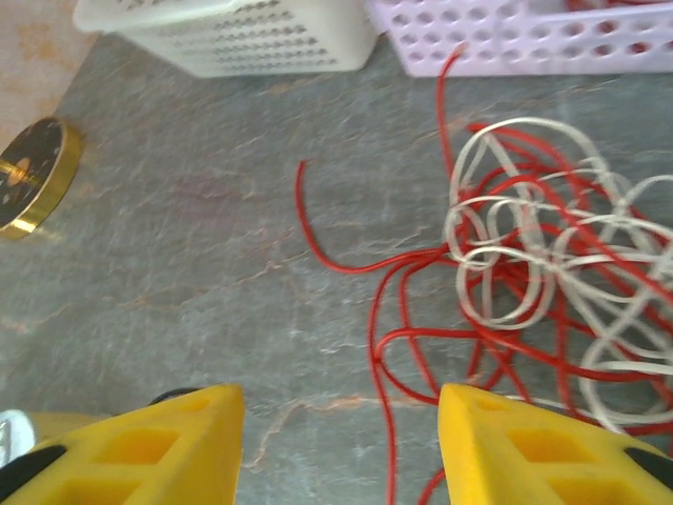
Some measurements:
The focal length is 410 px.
in gripper frame, up/down to the white basket at x=208, y=37?
8 cm up
How much approach distance remains between the fingertips and the white basket at x=208, y=37?
27 cm
The white basket at x=208, y=37 on the left side of the tool? Yes or no?
yes
